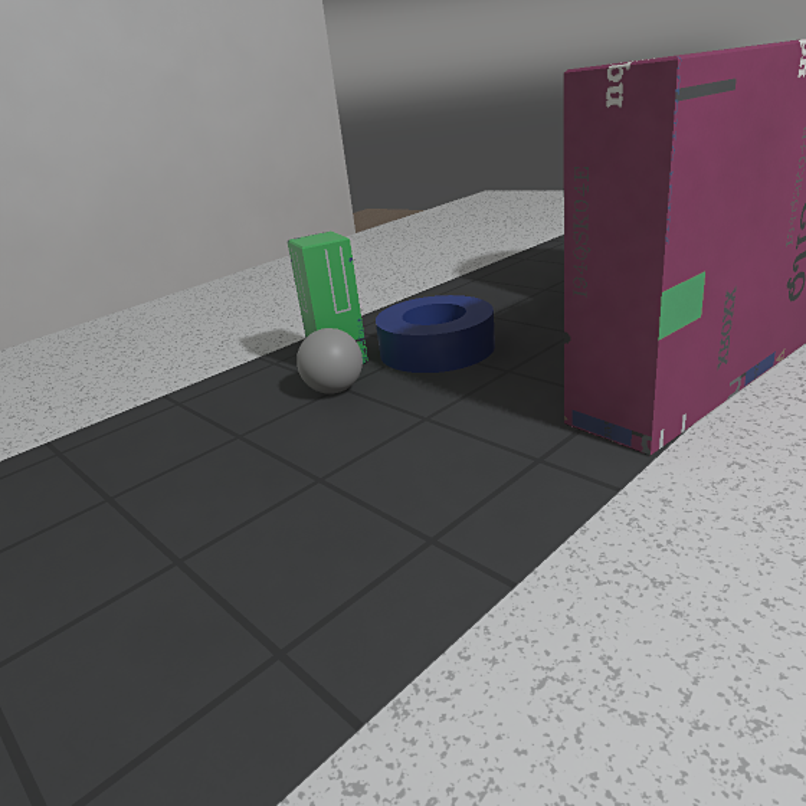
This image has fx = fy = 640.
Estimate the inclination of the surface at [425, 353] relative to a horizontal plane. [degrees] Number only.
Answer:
90
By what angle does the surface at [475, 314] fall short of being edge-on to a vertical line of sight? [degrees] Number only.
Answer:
90
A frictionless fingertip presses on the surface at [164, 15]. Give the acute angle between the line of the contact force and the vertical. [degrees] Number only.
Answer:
90
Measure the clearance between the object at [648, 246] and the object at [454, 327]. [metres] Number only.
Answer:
0.068
